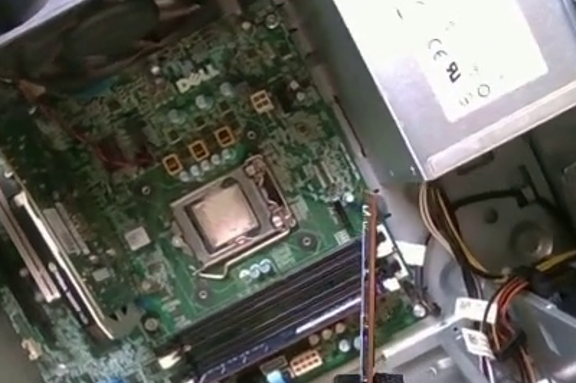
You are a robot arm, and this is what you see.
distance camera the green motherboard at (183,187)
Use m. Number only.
0.359
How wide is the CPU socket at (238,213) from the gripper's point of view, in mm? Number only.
67
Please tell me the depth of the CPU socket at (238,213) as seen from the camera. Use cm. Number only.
35.7
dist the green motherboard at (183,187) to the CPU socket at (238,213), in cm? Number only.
3.9
